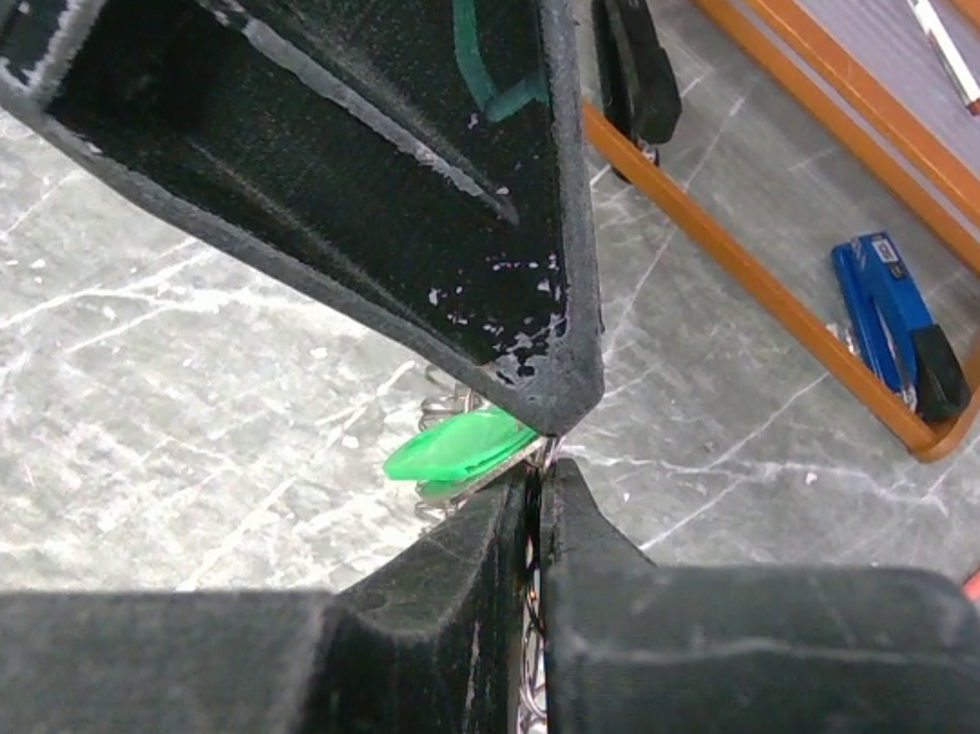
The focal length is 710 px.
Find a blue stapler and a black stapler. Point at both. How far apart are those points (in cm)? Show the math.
Blue stapler: at (888, 316), depth ≈ 51.9 cm
Black stapler: at (636, 64), depth ≈ 48.7 cm
Offset across the image ≈ 25.3 cm
Depth offset = 51.9 − 48.7 = 3.2 cm
Total distance = √(offset across the image² + depth offset²) = √(25.3² + 3.2²) = 25.5 cm
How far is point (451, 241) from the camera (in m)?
0.10
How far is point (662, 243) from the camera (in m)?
0.53
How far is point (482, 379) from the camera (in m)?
0.11
